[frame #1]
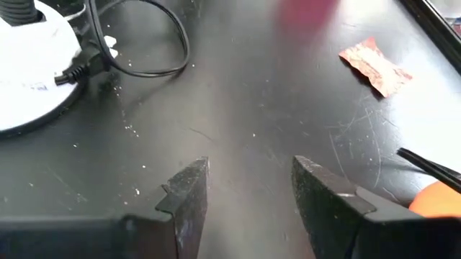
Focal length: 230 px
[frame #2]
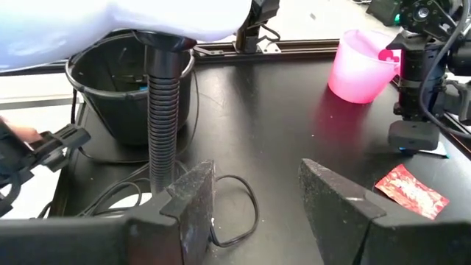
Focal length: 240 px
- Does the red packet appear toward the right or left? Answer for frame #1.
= right
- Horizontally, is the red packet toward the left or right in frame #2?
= right
